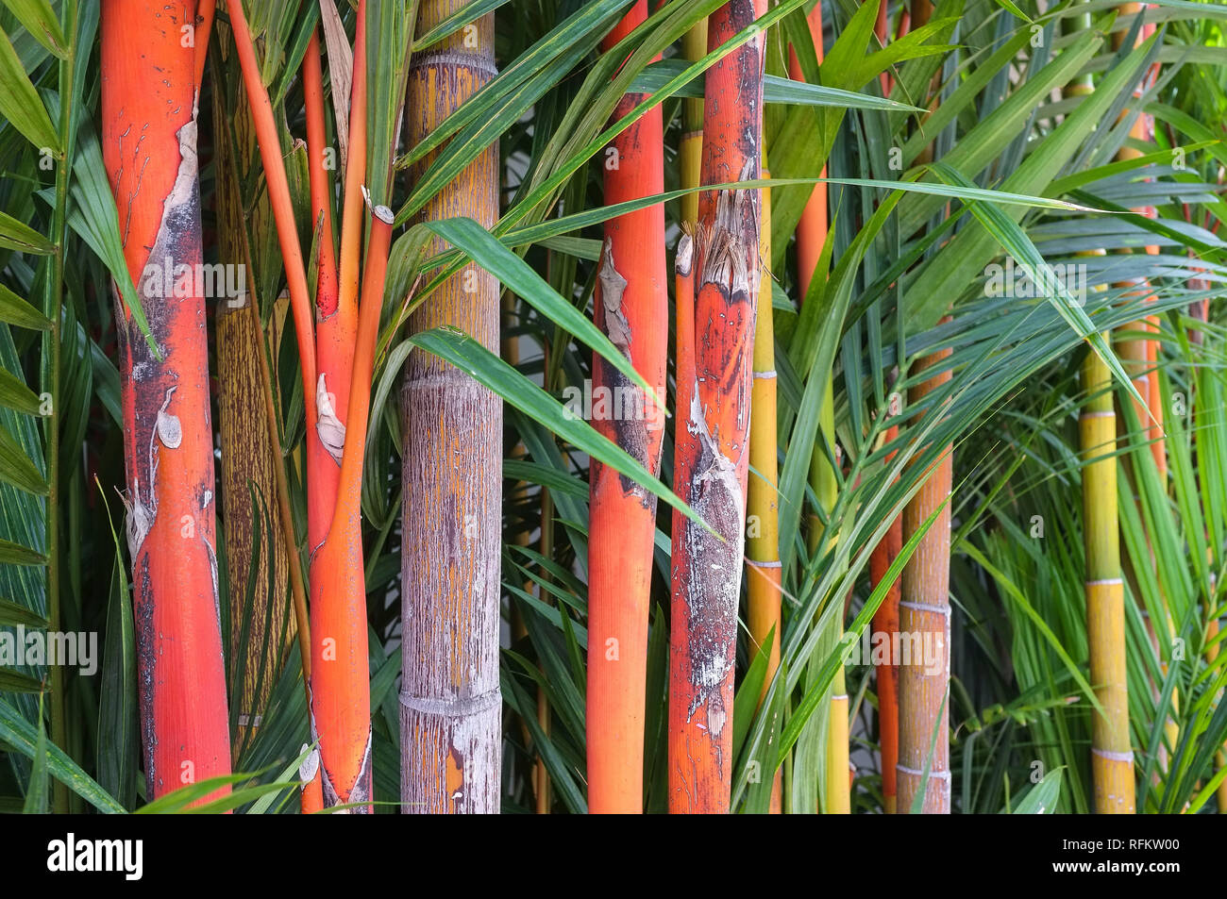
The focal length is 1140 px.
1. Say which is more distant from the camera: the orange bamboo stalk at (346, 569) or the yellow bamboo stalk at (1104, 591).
the yellow bamboo stalk
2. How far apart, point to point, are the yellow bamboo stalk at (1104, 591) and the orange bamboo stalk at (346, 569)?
88.0 centimetres
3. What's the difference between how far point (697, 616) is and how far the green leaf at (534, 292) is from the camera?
20.4 centimetres
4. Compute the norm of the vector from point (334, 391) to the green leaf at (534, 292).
20.2 centimetres
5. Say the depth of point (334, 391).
81.7 centimetres
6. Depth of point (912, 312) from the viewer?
112.2 centimetres
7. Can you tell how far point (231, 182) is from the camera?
93.6 centimetres
